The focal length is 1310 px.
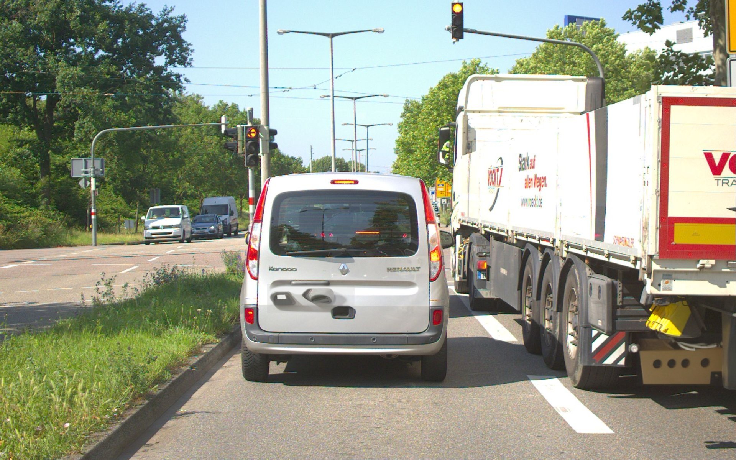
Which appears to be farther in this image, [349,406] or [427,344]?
[427,344]

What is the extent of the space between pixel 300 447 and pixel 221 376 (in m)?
3.38

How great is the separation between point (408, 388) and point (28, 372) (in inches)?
124

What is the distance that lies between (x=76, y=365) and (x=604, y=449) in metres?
3.88

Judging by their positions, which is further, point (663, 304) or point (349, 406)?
point (349, 406)

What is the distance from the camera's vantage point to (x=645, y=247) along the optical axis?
8241 mm

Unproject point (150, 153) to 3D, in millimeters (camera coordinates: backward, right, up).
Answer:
(-74643, -12202, 4071)

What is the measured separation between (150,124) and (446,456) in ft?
225

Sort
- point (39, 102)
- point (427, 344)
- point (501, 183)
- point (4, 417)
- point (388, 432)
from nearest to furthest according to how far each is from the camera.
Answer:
point (4, 417)
point (388, 432)
point (427, 344)
point (501, 183)
point (39, 102)

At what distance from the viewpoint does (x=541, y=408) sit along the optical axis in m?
9.84

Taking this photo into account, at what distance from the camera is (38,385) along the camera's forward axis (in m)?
8.38

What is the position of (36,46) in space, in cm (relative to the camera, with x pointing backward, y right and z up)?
(-7368, -1848, 997)

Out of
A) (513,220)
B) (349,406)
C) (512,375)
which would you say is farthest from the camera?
(513,220)

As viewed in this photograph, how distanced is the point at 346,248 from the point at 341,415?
1.57 metres

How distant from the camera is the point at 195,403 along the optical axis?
33.1 feet

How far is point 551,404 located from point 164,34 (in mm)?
71672

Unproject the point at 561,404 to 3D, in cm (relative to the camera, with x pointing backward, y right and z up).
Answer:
(-1017, 151, -138)

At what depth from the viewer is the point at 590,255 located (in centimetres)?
1038

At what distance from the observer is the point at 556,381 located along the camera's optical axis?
1142 centimetres

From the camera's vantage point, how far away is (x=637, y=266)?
8.54 metres

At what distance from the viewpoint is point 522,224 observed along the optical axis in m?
14.5

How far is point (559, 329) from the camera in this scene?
12.4 meters

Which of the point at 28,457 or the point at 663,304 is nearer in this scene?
the point at 28,457
